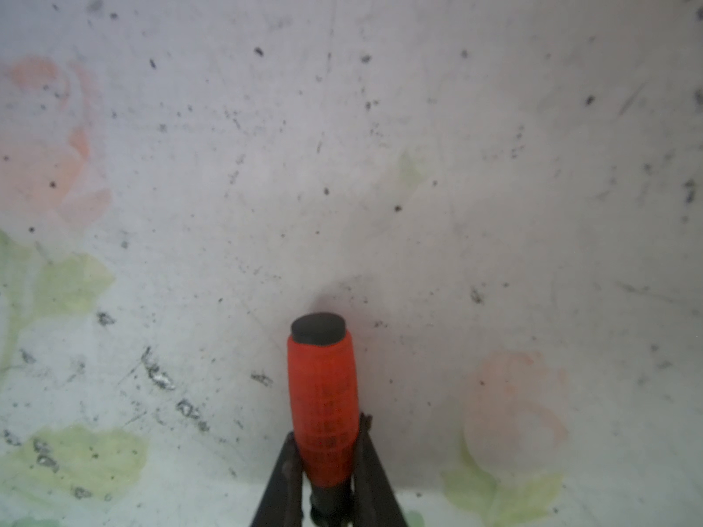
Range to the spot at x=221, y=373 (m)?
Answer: approx. 0.09 meters
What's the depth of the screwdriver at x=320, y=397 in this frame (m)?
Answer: approx. 0.07 meters
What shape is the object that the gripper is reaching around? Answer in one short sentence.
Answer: It is roughly cylindrical with a rounded, flat-topped end.
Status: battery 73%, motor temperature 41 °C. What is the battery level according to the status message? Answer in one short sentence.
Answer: The battery level is 73%.
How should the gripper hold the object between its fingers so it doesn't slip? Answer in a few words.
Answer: Firmly, around the handle
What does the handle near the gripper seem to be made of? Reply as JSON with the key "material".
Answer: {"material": "plastic"}
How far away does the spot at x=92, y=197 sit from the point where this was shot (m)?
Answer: approx. 0.08 meters
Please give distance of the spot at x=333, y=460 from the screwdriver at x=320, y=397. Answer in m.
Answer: approx. 0.02 meters
